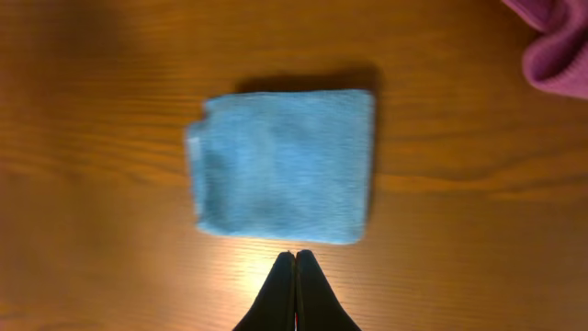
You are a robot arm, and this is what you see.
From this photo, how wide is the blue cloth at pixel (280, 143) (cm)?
about 15.0 cm
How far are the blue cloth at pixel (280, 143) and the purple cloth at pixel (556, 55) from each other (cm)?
about 20.2 cm
